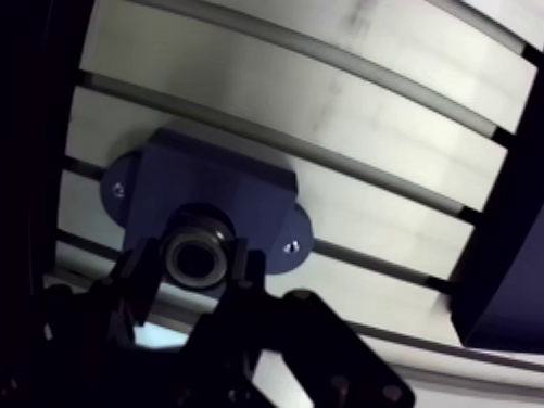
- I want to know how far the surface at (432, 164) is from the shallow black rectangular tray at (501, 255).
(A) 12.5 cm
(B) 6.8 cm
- B
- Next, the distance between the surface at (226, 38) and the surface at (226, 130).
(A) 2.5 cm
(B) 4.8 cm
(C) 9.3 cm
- B
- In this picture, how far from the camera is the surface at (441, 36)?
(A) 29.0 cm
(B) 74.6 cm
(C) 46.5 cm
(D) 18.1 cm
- D
